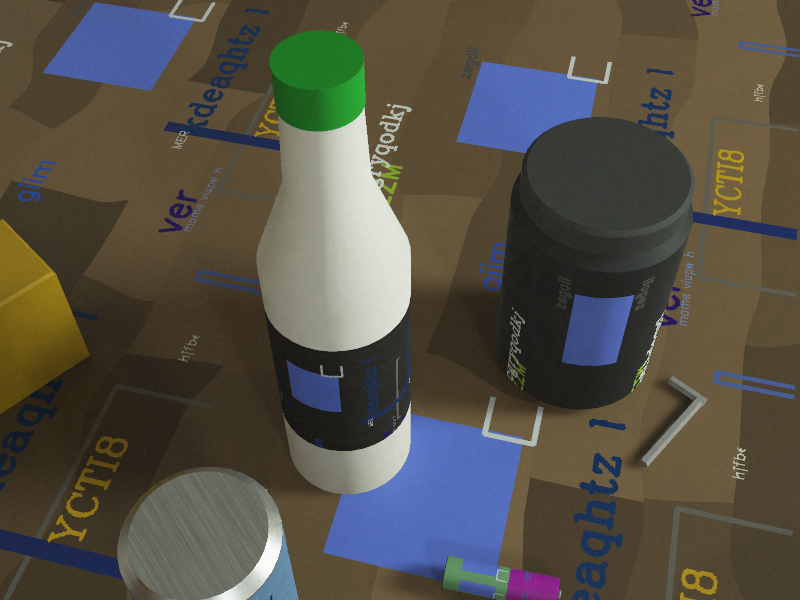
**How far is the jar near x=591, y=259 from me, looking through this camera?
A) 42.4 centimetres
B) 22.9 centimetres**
A

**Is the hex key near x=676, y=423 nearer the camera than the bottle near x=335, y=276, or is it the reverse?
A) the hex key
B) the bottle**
B

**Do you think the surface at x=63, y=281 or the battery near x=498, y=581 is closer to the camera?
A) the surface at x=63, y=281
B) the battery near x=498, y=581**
B

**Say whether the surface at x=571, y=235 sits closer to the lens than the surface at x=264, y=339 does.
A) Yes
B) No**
A

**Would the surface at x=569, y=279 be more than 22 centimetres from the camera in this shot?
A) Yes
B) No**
A

